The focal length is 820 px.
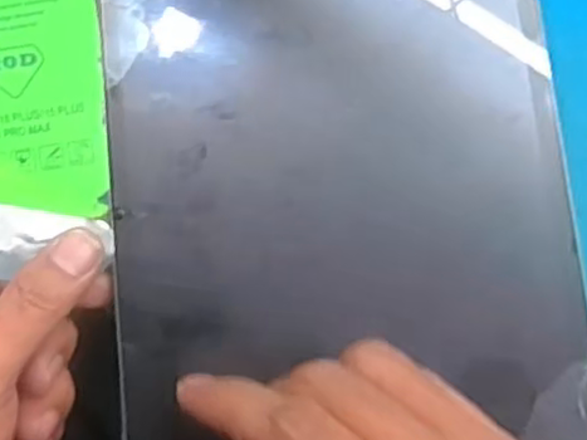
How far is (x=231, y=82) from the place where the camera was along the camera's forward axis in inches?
13.16

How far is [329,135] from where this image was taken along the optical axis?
33.9cm

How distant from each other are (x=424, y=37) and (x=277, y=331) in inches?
5.23

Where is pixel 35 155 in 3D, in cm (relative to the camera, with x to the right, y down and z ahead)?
(-10.4, -2.6, 31.9)

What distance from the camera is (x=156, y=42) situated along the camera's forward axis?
13.03 inches

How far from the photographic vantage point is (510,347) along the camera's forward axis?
34.3 cm

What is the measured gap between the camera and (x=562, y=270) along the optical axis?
13.86 inches

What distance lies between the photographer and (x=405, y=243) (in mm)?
339

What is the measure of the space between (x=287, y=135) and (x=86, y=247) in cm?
9.1

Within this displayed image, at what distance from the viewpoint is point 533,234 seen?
1.153 feet

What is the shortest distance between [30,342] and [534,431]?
18.6cm

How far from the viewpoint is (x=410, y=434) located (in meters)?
0.247

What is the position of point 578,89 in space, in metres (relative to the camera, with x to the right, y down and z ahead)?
(0.107, -0.053, 0.366)

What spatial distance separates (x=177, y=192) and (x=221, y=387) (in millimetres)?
90

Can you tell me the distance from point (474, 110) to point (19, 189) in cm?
18.3

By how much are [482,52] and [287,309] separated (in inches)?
5.12

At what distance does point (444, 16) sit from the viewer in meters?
0.355

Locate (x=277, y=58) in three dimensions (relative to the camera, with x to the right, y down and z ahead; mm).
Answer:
(-8, -66, 340)
